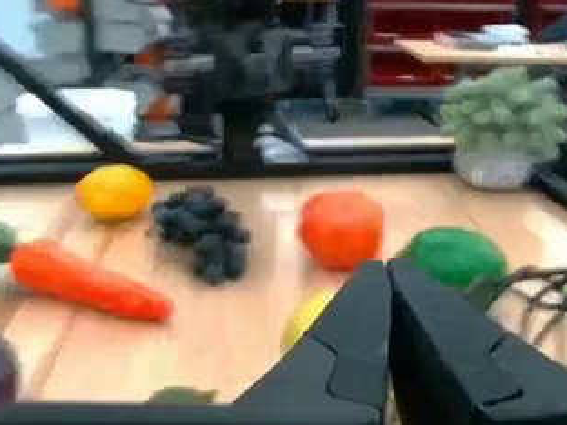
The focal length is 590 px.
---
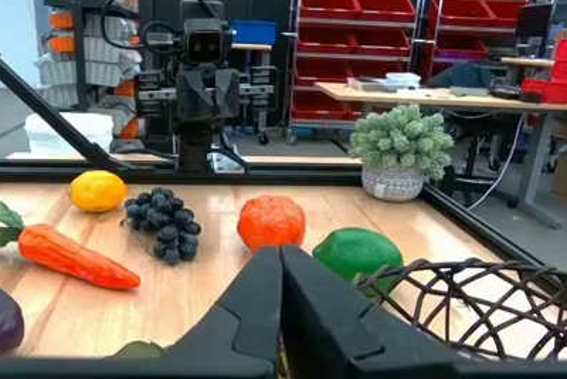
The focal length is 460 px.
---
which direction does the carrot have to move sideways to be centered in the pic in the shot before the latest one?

Right

